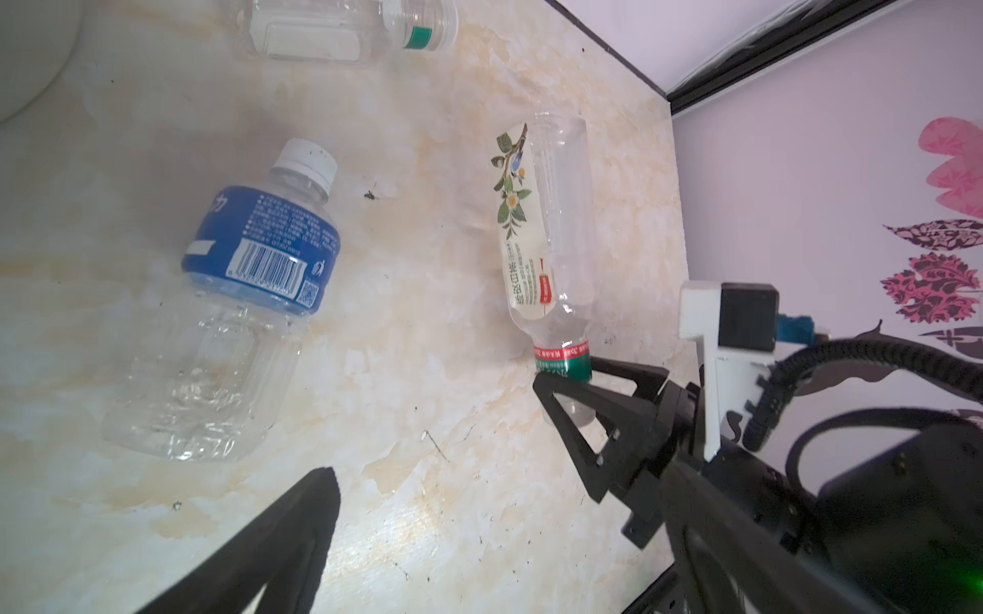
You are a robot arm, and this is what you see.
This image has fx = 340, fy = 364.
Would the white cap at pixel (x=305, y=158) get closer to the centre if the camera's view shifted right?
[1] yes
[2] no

[2] no

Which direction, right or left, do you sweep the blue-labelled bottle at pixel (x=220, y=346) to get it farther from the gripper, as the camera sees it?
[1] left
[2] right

[1] left

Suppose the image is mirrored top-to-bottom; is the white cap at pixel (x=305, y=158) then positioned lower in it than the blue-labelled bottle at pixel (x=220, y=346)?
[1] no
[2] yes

[2] yes

